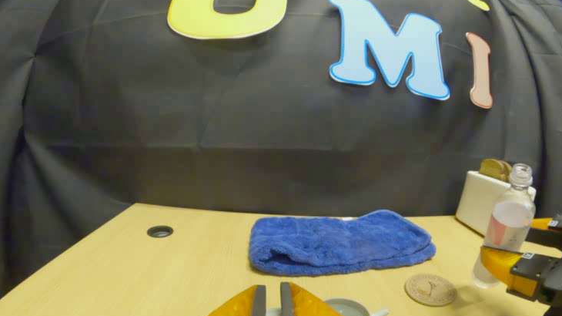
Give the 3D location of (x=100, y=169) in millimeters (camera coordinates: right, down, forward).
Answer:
(-492, 24, 543)

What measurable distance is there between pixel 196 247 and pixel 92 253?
0.21 m

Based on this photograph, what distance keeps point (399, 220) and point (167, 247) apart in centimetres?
50.0

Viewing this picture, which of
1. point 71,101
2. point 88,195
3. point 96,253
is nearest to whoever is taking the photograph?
point 96,253

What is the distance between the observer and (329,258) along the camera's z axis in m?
0.38

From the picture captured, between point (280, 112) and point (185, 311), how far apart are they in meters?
0.50

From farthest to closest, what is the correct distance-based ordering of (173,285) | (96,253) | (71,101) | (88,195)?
(88,195)
(71,101)
(96,253)
(173,285)

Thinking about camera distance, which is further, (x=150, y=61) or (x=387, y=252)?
(x=150, y=61)

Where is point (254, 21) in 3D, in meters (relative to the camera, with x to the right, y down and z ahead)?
(-0.060, -0.390, 0.526)

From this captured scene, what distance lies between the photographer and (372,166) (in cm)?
62.4

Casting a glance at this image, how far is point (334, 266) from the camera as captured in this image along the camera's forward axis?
1.213 ft

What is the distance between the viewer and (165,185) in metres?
0.59

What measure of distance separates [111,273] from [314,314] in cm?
36.5

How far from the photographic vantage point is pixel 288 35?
55.1cm

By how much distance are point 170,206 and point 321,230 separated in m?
0.42

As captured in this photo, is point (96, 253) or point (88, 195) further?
point (88, 195)

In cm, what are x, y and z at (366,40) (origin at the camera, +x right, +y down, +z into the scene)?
(22.9, -36.0, 56.2)

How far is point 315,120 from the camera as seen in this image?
590mm

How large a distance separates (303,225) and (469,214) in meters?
0.52

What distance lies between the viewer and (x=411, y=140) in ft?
2.02

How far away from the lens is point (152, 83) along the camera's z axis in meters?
0.52

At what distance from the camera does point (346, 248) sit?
0.40 m

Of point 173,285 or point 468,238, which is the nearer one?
point 173,285
